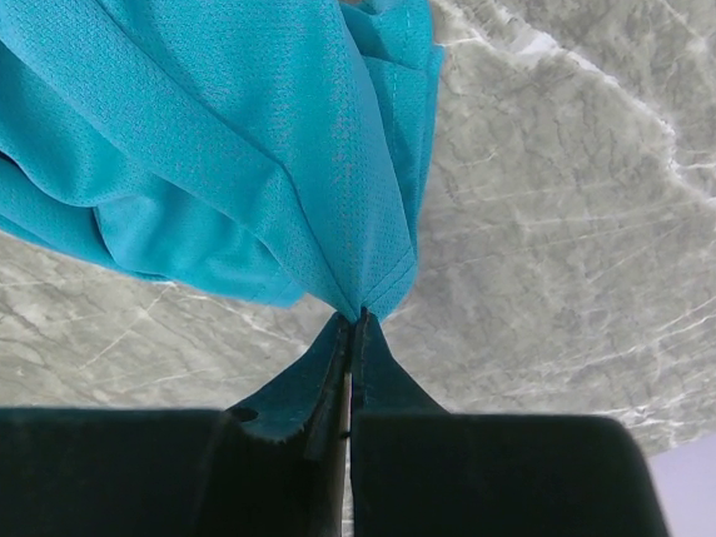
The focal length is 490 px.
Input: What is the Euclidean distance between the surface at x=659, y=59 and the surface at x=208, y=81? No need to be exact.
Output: 16 cm
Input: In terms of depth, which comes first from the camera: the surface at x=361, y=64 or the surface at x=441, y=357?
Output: The surface at x=361, y=64
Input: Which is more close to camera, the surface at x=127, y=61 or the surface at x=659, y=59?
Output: The surface at x=127, y=61
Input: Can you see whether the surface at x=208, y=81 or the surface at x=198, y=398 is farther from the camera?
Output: The surface at x=198, y=398
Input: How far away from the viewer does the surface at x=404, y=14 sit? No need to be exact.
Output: 14 cm
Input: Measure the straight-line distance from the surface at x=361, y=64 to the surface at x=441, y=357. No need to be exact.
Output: 18 cm
